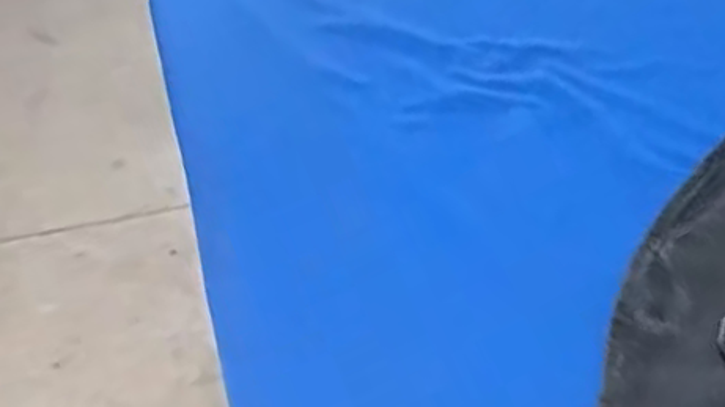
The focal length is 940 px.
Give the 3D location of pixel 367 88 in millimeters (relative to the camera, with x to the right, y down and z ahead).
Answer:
(4, -97, 790)

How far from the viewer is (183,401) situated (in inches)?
57.70

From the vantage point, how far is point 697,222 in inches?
24.34

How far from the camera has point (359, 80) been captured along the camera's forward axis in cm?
80.3

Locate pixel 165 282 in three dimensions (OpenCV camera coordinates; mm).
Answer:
(-330, 131, 1642)

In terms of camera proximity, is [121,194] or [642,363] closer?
[642,363]

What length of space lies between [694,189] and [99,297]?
3.925 feet

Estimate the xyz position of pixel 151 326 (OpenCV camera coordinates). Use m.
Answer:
(-0.338, 0.196, 1.574)

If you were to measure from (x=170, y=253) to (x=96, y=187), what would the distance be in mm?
333

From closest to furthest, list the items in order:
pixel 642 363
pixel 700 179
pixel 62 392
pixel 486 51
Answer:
pixel 642 363
pixel 700 179
pixel 486 51
pixel 62 392

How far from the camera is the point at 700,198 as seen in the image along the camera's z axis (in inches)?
25.15

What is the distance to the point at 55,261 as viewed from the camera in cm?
167.5

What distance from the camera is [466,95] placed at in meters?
0.747

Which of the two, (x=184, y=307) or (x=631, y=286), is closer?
(x=631, y=286)

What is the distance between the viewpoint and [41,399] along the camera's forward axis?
4.777 feet

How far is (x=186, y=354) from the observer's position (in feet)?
5.001

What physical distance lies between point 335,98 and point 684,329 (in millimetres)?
369

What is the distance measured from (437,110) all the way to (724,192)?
0.744ft

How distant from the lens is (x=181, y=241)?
1.700 meters

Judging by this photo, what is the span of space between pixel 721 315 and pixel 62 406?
112.2 cm

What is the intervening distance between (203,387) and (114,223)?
1.368 feet

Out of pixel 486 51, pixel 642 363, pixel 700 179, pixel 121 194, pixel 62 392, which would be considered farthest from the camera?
pixel 121 194
